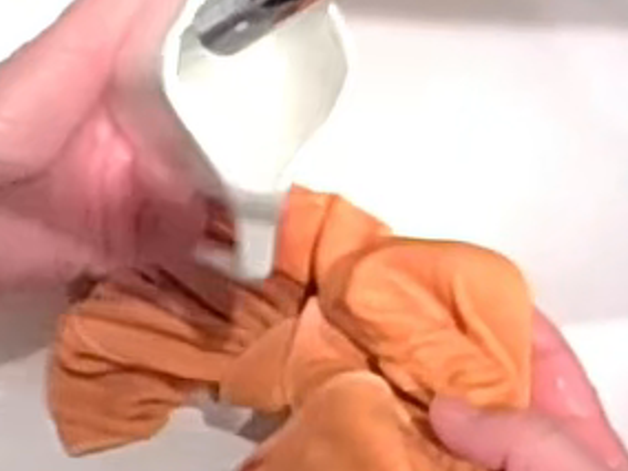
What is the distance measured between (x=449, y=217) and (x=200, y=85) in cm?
15.9

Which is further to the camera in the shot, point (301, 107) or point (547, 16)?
point (547, 16)

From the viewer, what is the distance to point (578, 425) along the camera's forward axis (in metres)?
0.452

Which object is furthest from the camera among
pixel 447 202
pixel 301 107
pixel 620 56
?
pixel 447 202

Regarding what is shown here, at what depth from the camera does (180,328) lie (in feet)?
1.783

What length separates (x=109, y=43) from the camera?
18.33 inches

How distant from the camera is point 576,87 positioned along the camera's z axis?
52.0cm

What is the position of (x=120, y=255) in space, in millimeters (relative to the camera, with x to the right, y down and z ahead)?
(-71, 7, 493)

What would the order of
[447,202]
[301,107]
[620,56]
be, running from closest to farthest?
[301,107] < [620,56] < [447,202]

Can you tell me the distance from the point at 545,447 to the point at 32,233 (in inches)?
7.31

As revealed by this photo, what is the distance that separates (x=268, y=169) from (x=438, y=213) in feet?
0.428

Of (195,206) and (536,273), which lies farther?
(536,273)

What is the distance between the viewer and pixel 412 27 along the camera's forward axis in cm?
53.9

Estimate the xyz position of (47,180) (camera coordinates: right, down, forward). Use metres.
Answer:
(-0.094, -0.020, 0.476)

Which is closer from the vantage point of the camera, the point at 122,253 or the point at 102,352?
the point at 122,253

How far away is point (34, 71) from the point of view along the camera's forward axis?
46.0 cm

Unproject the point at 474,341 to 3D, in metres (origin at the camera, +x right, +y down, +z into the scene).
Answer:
(0.053, 0.036, 0.462)

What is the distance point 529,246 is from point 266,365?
11.7cm

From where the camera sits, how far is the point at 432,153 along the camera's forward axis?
554 mm

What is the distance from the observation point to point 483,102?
0.539 metres

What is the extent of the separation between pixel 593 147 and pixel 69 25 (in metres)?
0.201

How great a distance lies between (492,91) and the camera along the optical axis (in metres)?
0.536

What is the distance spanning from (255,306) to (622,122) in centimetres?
15.3
